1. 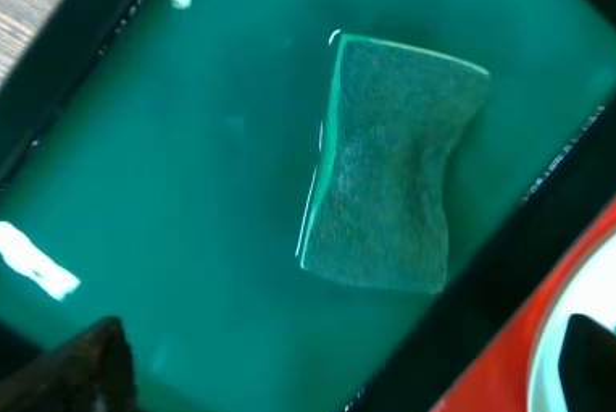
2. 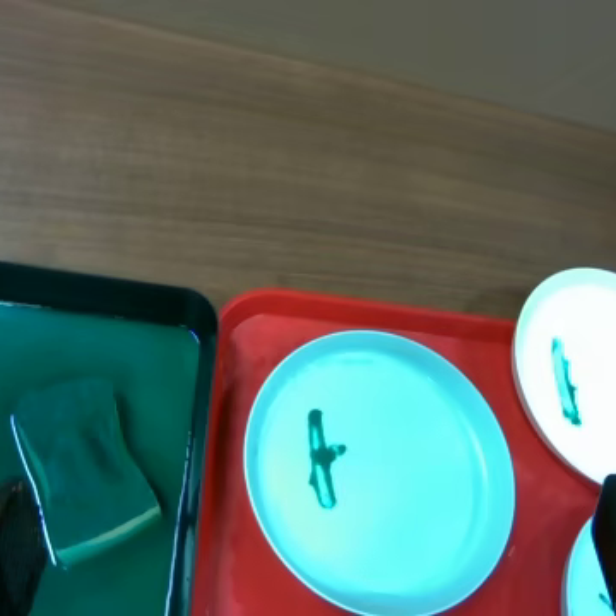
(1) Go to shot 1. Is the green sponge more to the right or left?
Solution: Right
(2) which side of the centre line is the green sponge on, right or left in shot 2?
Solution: Left
